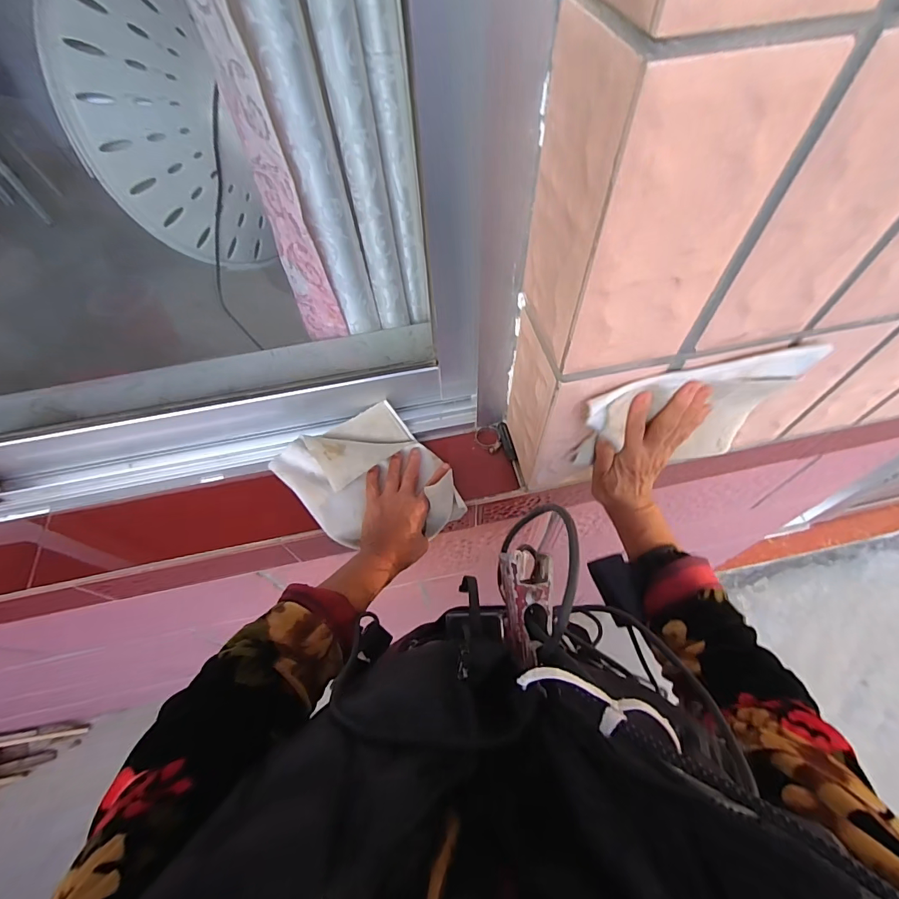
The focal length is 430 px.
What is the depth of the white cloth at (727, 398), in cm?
43.6
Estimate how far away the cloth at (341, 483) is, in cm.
53.7
